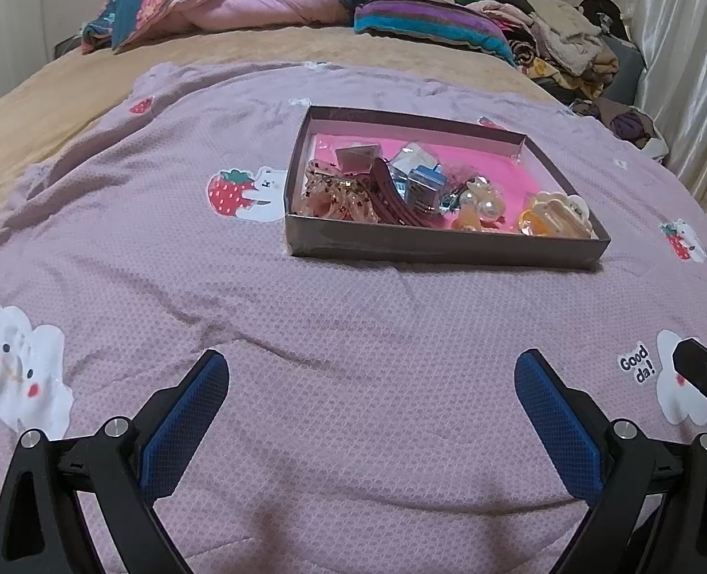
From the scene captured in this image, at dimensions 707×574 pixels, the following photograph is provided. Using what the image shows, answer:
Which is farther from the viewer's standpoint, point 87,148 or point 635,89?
point 635,89

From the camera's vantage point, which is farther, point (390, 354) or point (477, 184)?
point (477, 184)

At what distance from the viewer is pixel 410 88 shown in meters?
0.563

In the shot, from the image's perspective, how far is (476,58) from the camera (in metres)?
0.934

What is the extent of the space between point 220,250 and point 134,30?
120.9 centimetres

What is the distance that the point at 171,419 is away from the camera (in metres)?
0.075

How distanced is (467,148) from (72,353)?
1.609 ft

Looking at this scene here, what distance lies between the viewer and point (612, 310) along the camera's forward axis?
265 millimetres

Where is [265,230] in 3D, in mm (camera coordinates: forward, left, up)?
(287, 74, 46)

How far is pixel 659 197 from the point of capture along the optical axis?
0.423 meters

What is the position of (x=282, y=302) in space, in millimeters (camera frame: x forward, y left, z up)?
(240, 49, -11)

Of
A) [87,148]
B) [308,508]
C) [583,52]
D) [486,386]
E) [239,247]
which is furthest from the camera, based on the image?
[583,52]

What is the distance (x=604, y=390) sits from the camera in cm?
21.3

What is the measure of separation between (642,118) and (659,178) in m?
1.188

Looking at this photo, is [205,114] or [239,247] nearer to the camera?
[239,247]

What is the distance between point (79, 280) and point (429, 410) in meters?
0.281

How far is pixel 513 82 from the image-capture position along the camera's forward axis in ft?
2.603

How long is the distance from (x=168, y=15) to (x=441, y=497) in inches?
55.29

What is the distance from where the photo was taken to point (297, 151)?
0.316 metres

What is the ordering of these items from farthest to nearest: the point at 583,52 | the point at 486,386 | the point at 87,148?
the point at 583,52
the point at 87,148
the point at 486,386

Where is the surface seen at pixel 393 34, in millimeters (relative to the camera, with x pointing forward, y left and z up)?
(989, -129, 873)

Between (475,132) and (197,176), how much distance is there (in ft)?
1.150

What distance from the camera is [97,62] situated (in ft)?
2.540
